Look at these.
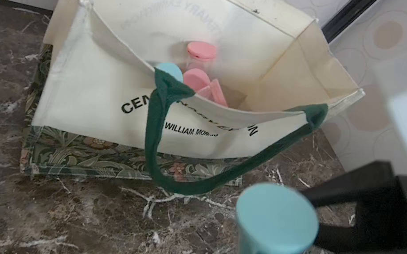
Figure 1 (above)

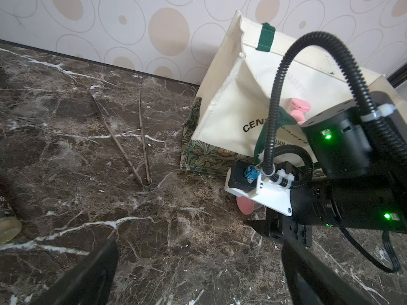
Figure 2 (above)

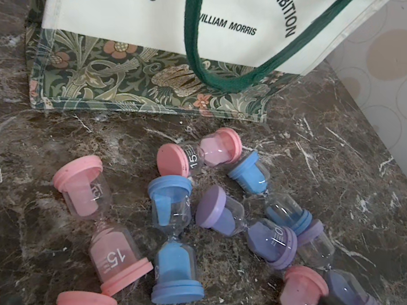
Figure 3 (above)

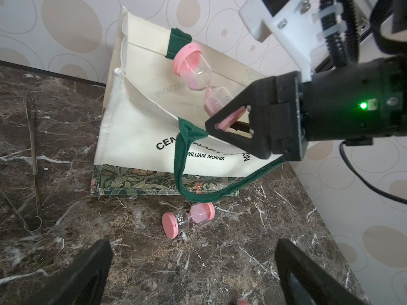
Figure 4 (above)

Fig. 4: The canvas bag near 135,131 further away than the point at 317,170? no
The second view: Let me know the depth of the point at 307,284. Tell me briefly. Around 77 mm.
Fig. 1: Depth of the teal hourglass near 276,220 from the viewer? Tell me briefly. About 171 mm from the camera.
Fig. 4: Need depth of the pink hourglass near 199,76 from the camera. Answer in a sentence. The depth is 234 mm.
